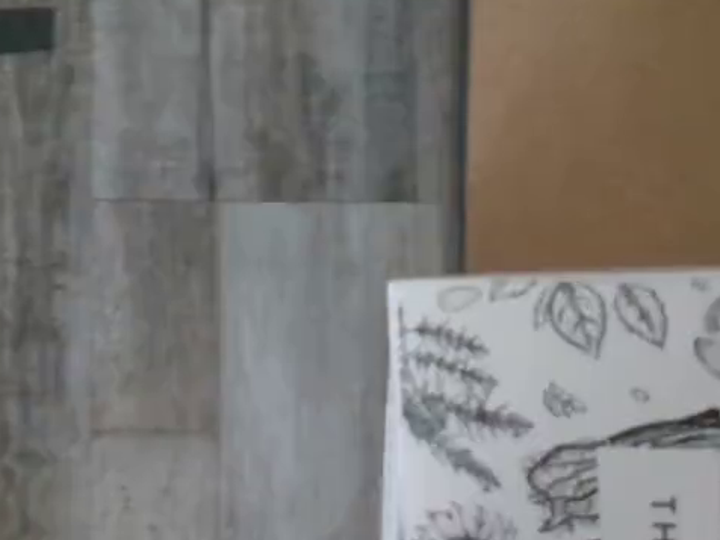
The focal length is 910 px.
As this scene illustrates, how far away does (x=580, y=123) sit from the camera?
0.30 meters

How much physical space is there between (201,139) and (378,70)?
79 millimetres

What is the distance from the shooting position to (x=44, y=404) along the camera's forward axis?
38.5 cm

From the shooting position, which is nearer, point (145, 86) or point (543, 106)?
point (543, 106)

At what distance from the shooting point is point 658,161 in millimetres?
298

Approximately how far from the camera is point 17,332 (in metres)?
0.39

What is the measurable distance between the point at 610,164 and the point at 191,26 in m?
0.19

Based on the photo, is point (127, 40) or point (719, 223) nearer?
point (719, 223)

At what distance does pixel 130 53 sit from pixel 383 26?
106 millimetres

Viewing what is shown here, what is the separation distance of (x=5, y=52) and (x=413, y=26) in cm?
17.2

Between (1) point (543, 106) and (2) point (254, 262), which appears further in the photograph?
(2) point (254, 262)

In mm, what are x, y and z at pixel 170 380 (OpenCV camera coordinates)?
(-79, 46, 382)

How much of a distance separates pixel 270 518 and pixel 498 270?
0.502 feet

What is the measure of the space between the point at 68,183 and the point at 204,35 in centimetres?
8.4

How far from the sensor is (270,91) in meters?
0.38

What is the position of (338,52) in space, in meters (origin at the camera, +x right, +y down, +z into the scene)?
(-0.009, -0.091, 0.378)

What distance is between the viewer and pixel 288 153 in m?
0.38

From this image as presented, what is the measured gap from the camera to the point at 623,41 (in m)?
0.30

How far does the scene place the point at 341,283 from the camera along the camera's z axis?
37.9cm

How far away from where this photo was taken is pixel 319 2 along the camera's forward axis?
37.9 cm

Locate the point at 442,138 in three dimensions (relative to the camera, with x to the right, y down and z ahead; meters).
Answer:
(0.034, -0.055, 0.376)
